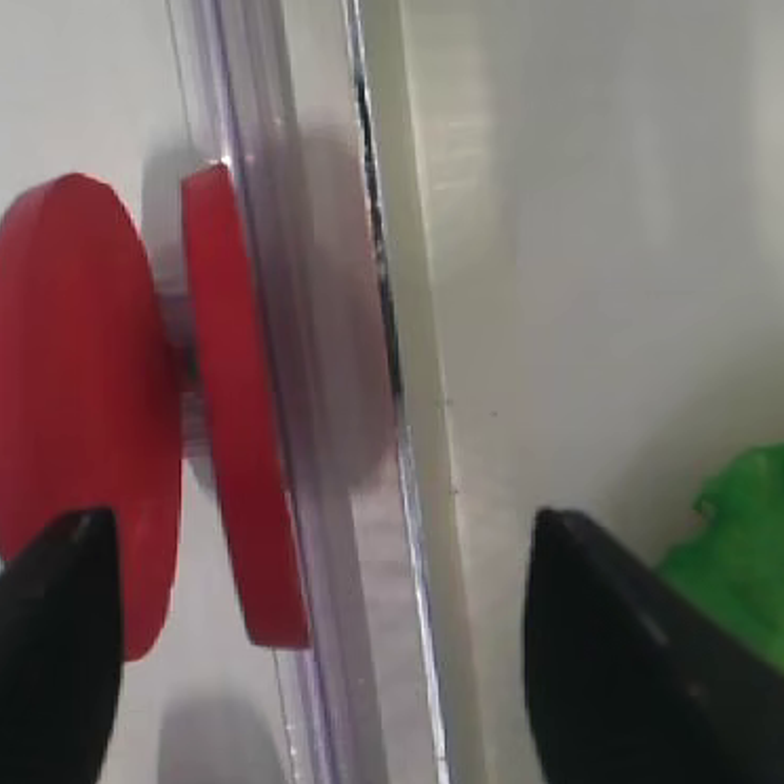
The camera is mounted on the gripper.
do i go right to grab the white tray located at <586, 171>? yes
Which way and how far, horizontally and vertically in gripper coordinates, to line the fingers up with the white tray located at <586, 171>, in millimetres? You'd move 54 mm right and 21 mm up.
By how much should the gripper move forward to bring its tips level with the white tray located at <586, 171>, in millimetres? About 100 mm, forward only.
